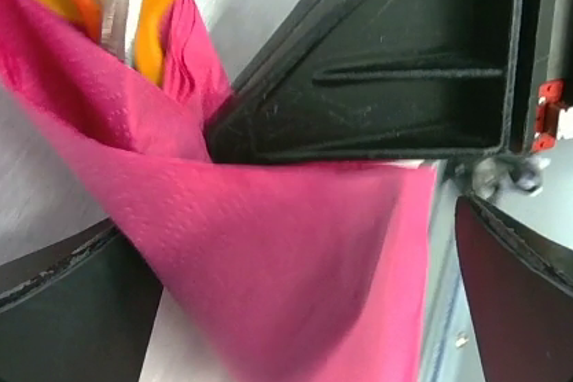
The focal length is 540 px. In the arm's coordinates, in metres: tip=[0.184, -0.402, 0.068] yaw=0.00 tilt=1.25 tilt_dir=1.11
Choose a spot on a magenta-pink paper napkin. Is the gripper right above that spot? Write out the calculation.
Magenta-pink paper napkin: at (293, 263)
Where the gripper would land: (317, 204)
Offset right in the picture: about -0.007 m
Offset up in the picture: about -0.015 m
Picture right, in the arm's axes = (cos(yaw), sin(yaw)) = (cos(0.00), sin(0.00)) = (1.000, 0.000)
Picture up, in the arm's axes = (-sin(yaw), cos(yaw)) = (0.000, 1.000)
Move = offset right * picture right + offset up * picture up = -0.007 * (1.000, 0.000) + (-0.015) * (0.000, 1.000) = (-0.007, -0.015) m
New position = tip + move = (0.184, -0.402) + (-0.007, -0.015) = (0.177, -0.417) m
Distance to move = sqrt((-0.007)^2 + (-0.015)^2) = 0.017 m
Lined up (within 0.02 m)? 0.017 < 0.02, so yes
